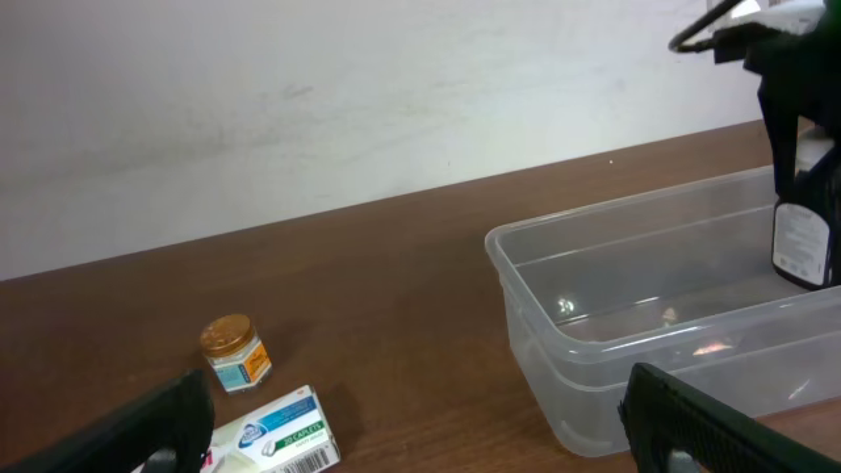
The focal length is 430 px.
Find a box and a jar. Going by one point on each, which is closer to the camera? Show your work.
Box: at (284, 442), depth ≈ 25.4 cm
Jar: at (231, 346), depth ≈ 31.3 cm
Depths: 25.4 < 31.3
Closer: box
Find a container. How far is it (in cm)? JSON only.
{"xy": [640, 281], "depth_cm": 34.3}
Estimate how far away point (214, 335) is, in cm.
32.0
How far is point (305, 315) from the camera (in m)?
0.41
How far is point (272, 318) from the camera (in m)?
0.41
